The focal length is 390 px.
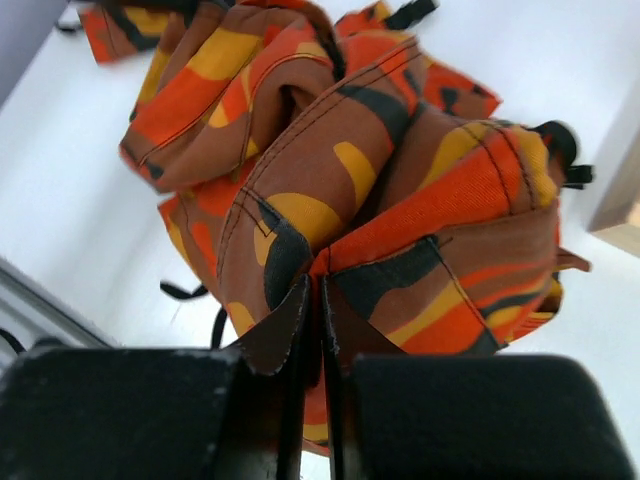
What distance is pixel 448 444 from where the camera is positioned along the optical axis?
0.096ft

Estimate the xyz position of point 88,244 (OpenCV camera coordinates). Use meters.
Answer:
(-0.223, 0.005, 0.372)

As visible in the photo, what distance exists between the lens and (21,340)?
1.209 feet

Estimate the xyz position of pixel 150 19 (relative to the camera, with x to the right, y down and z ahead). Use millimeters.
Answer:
(-166, -214, 377)

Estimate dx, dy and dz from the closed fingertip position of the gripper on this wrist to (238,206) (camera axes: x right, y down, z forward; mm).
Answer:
(-29, -31, 2)

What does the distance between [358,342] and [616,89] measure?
36.1cm

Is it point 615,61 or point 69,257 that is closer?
point 615,61

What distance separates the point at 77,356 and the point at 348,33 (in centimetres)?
36.6

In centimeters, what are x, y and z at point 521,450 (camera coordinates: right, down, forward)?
(1.5, 1.6, 2.9)

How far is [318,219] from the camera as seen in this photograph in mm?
139

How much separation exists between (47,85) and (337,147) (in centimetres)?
41.2

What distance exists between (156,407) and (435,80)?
0.314m

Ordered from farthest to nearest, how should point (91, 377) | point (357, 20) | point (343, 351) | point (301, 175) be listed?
1. point (357, 20)
2. point (301, 175)
3. point (343, 351)
4. point (91, 377)

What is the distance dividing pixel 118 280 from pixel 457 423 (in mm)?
388

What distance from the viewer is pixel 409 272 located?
0.134 meters

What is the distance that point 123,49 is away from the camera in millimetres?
390

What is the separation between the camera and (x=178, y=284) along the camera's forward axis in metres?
0.353

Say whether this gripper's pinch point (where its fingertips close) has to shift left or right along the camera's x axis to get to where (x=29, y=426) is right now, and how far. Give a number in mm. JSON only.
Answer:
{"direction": "left", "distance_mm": 20}

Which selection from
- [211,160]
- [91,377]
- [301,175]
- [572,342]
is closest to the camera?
[91,377]

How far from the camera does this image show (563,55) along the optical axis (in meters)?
0.329

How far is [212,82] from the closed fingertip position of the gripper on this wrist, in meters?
0.154

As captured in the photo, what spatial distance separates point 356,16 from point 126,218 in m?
0.281

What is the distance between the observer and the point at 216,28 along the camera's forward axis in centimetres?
23.3

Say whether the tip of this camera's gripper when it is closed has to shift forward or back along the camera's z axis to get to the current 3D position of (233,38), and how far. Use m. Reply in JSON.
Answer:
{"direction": "forward", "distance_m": 0.080}

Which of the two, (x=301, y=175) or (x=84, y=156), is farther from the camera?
(x=84, y=156)

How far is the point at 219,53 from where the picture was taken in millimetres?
231
